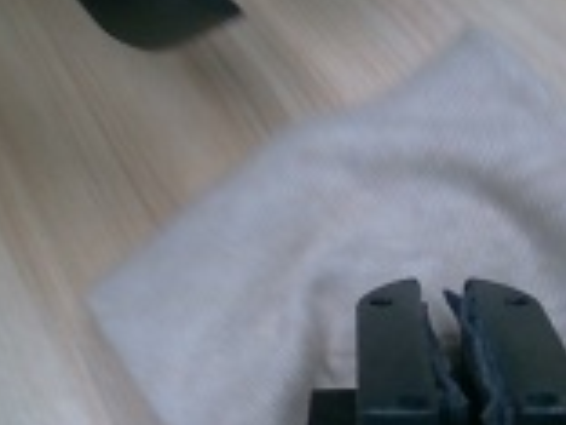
Estimate how far from the lens the surface at (x=288, y=125) is.
=> The estimated depth of the surface at (x=288, y=125) from the camera is 16.7 cm.
Estimate how far from the lens the surface at (x=339, y=354) is.
=> The estimated depth of the surface at (x=339, y=354) from the camera is 11.0 cm.
Estimate how far from the lens the surface at (x=9, y=405) is.
=> The estimated depth of the surface at (x=9, y=405) from the camera is 14.6 cm.
Estimate how far from the lens the surface at (x=19, y=314) is.
=> The estimated depth of the surface at (x=19, y=314) from the camera is 15.6 cm.
Estimate how far from the lens the surface at (x=52, y=281) is.
=> The estimated depth of the surface at (x=52, y=281) from the camera is 15.9 cm.
